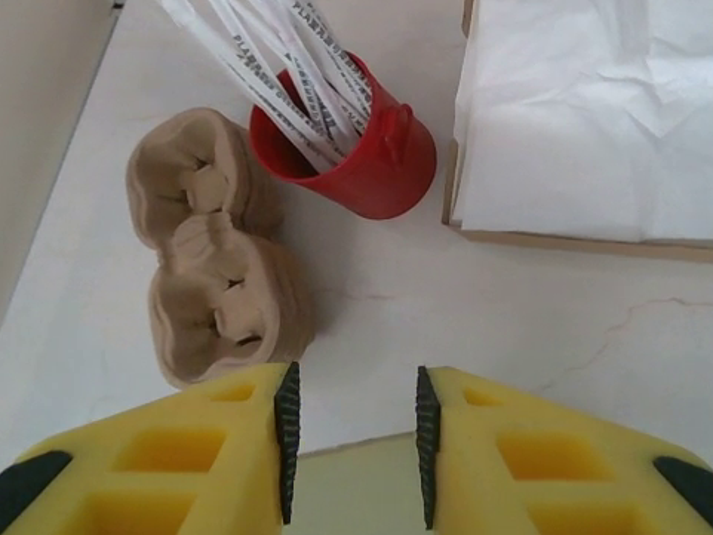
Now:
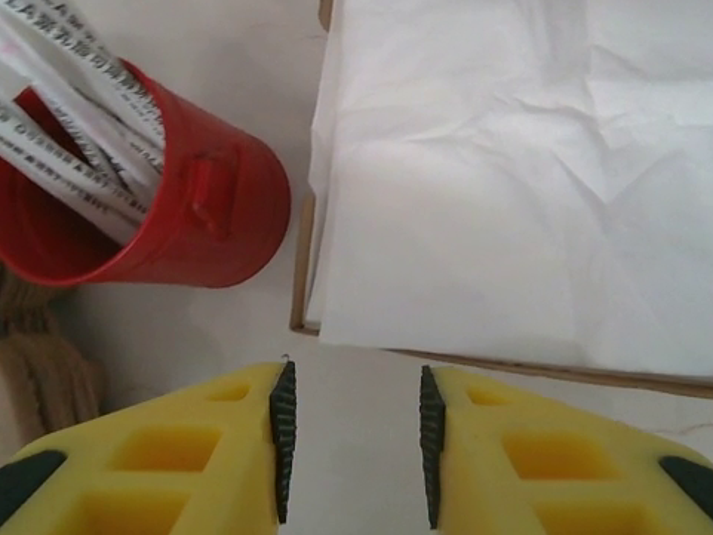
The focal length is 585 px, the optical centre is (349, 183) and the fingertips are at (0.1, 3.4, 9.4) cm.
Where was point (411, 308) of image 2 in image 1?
[523, 209]
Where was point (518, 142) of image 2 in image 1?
[599, 102]
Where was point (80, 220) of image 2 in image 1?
[303, 158]
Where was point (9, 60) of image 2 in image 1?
[290, 47]
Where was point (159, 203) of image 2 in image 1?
[366, 133]
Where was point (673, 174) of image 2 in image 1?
[707, 117]
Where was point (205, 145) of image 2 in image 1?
[391, 103]
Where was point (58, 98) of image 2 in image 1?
[308, 72]
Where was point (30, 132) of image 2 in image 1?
[283, 97]
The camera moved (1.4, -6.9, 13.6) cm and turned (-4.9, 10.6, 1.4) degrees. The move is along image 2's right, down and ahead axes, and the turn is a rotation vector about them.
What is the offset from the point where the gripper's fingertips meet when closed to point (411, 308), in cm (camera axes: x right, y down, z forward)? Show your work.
In image 1: (523, 209)
Lens distortion: small
Corrected for the turn = (523, 209) rotated by (4.9, -10.6, -1.4) degrees = (410, 156)
Disparity in y = 156 − 308 = -152 px
Pixels from centre = 156 − 183 = -27 px
Depth = (focal length × move down − pixels from centre × move ahead) ÷ disparity = (585 × (-6.9) − (-27) × 13.6) ÷ (-152) = (-4036.5 − (-367.2)) ÷ (-152) = -3669.3 ÷ (-152) = 24.1 cm
Right of the camera = (x − centre x) × depth ÷ focal length = (411 − 349) × 24.1 ÷ 585 = 2.6 cm
Down from the camera = (y − centre y) × depth ÷ focal length = (308 − 183) × 24.1 ÷ 585 = 5.1 cm
From the fingertips = (right, down, depth) − fingertips = (2.6, 5.1, 24.1) − (0.1, 3.4, 9.4) = (2.5, 1.7, 14.7) cm
Between the fingers? no
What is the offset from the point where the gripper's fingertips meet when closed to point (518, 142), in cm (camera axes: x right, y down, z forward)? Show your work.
In image 1: (599, 102)
Lens distortion: small
Corrected for the turn = (599, 102) rotated by (4.9, -10.6, -1.4) degrees = (479, 52)
Disparity in y = 52 − 142 = -90 px
Pixels from centre = 52 − 183 = -131 px
Depth = (focal length × move down − pixels from centre × move ahead) ÷ disparity = (585 × (-6.9) − (-131) × 13.6) ÷ (-90) = (-4036.5 − (-1781.6)) ÷ (-90) = -2254.9 ÷ (-90) = 25.1 cm
Right of the camera = (x − centre x) × depth ÷ focal length = (518 − 349) × 25.1 ÷ 585 = 7.3 cm
Down from the camera = (y − centre y) × depth ÷ focal length = (142 − 183) × 25.1 ÷ 585 = -1.8 cm
From the fingertips = (right, down, depth) − fingertips = (7.3, -1.8, 25.1) − (0.1, 3.4, 9.4) = (7.2, -5.2, 15.7) cm
Between the fingers? no
